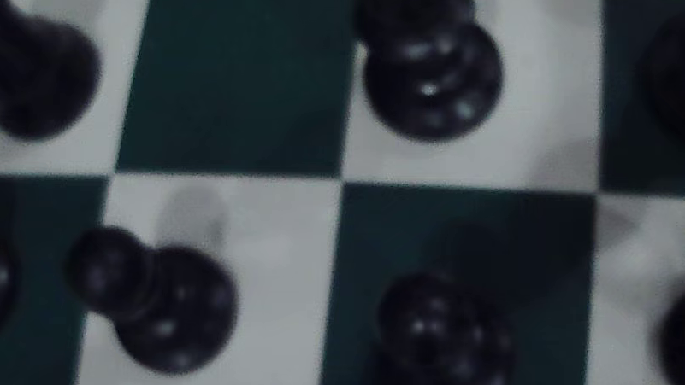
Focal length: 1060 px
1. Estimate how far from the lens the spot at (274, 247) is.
15.5 centimeters
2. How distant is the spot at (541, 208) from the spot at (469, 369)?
2.9 centimeters
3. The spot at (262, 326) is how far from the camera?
15.1 centimeters
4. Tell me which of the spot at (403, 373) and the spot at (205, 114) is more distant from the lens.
the spot at (205, 114)
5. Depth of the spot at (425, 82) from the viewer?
14.5 centimeters
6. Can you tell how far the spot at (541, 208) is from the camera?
14.9 centimeters
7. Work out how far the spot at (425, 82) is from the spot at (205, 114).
3.8 centimeters
